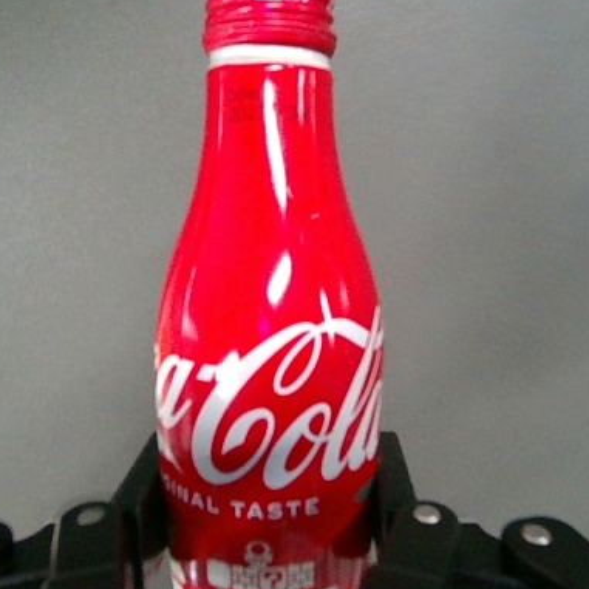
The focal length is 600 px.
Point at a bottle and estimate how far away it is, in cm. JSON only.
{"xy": [271, 325], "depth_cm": 10.7}
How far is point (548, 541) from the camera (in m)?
0.10
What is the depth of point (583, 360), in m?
0.32
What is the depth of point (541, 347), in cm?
31.8
